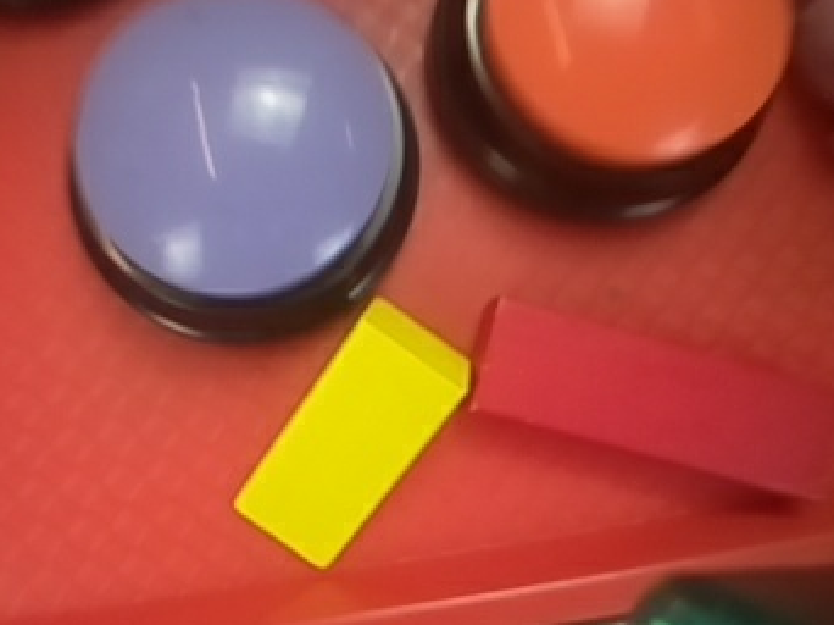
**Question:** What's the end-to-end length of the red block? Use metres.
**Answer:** 0.090 m

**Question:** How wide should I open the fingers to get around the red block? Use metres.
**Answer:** 0.026 m

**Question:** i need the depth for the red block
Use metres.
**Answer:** 0.192 m

